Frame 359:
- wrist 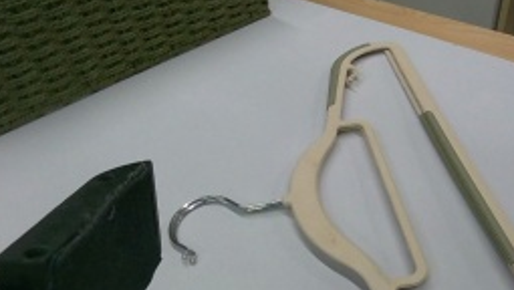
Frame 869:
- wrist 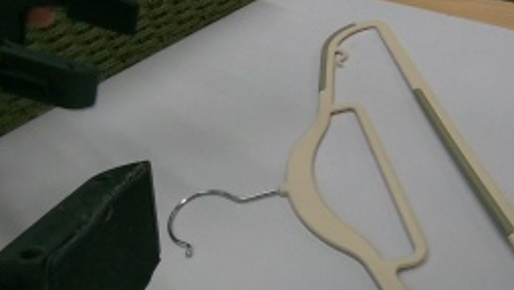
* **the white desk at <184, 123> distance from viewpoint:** 37.7 centimeters
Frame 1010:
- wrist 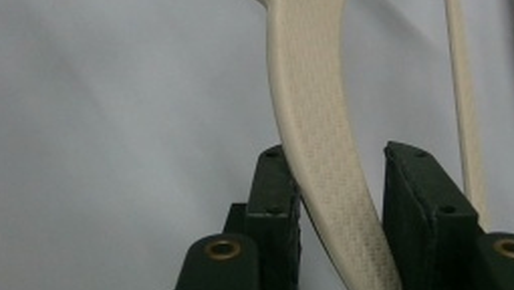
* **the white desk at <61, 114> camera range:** 15.0 centimeters
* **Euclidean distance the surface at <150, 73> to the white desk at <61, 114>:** 3.1 centimeters
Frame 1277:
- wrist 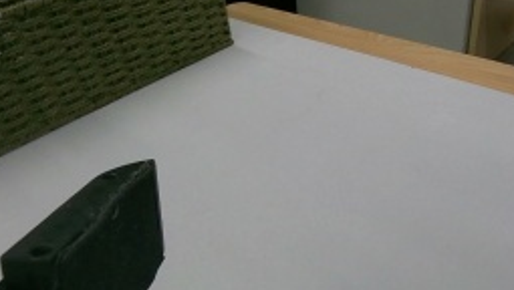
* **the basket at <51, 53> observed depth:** 43.1 centimeters
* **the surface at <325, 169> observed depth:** 34.2 centimeters
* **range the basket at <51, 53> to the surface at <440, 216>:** 37.1 centimeters
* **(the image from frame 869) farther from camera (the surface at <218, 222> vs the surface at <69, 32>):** the surface at <69, 32>
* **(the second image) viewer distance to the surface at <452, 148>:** 28.5 centimeters
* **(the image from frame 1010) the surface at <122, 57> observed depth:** 16.3 centimeters
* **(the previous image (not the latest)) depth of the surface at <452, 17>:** 17.5 centimeters
